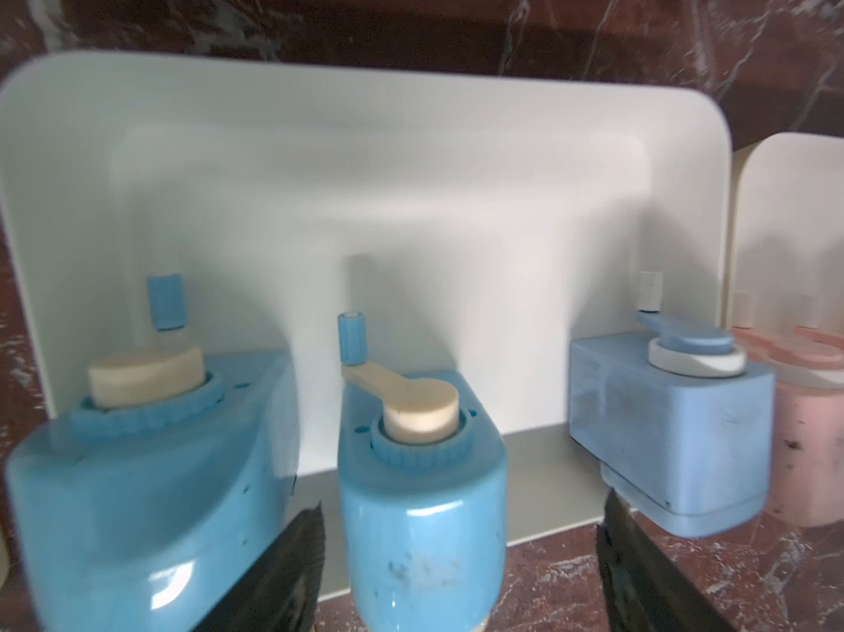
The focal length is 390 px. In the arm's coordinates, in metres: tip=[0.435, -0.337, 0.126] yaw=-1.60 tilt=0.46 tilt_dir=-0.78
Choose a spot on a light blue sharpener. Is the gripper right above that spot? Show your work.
Light blue sharpener: at (423, 496)
Spot straight below the gripper: (438, 477)
Gap right in the picture: about -0.005 m
Gap up in the picture: about -0.003 m
Picture right, in the arm's axes = (cos(yaw), sin(yaw)) = (cos(-1.60), sin(-1.60)) = (-0.029, -1.000)
Picture up, in the arm's axes = (-sin(yaw), cos(yaw)) = (1.000, -0.029)
Move = gap right * picture right + gap up * picture up = -0.005 * (-0.029, -1.000) + (-0.003) * (1.000, -0.029) = (-0.003, 0.005) m
New position = tip + move = (0.435, -0.337) + (-0.003, 0.005) = (0.432, -0.332) m
Distance to move = sqrt((-0.003)^2 + 0.005^2) = 0.006 m
Lined up (within 0.02 m)? 0.006 < 0.02, so yes
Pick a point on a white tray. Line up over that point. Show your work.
White tray: at (462, 206)
Spot straight below the gripper: (438, 477)
Gap right in the picture: about 0.036 m
Gap up in the picture: about 0.080 m
Picture right, in the arm's axes = (cos(yaw), sin(yaw)) = (cos(-1.60), sin(-1.60)) = (-0.029, -1.000)
Picture up, in the arm's axes = (-sin(yaw), cos(yaw)) = (1.000, -0.029)
Move = gap right * picture right + gap up * picture up = 0.036 * (-0.029, -1.000) + 0.080 * (1.000, -0.029) = (0.079, -0.038) m
New position = tip + move = (0.435, -0.337) + (0.079, -0.038) = (0.514, -0.375) m
Distance to move = sqrt(0.079^2 + (-0.038)^2) = 0.088 m
Lined up already (within 0.02 m)? 0.088 >= 0.02, so no
